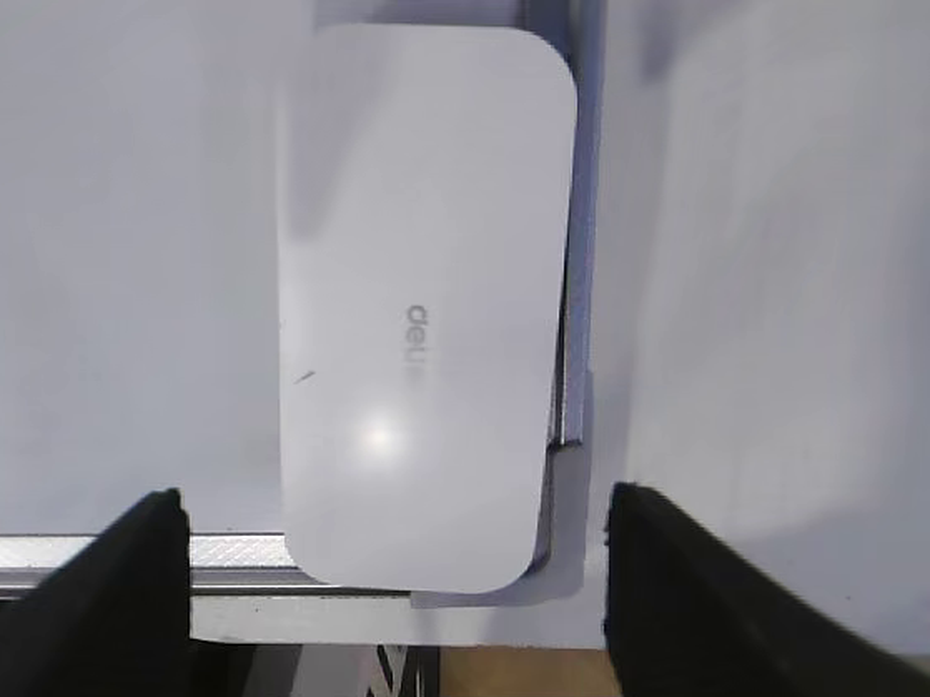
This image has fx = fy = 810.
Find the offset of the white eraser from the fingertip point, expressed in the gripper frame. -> Right by 0.008 m, up by 0.014 m, forward by 0.066 m.
